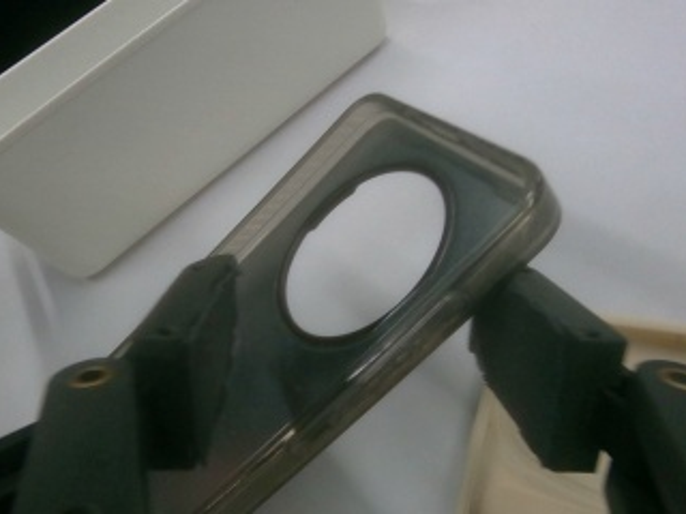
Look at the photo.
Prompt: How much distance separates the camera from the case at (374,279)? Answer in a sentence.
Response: The distance between the lens and the case at (374,279) is 20.5 cm.

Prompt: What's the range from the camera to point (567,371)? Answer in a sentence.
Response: In camera coordinates, point (567,371) has a depth of 7.2 cm.

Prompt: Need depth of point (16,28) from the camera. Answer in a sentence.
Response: Along the camera's viewing axis, point (16,28) is 61.1 cm out.

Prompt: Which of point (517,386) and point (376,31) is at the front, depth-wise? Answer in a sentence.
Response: In the depth comparison of point (517,386) and point (376,31), the closer one is point (517,386).

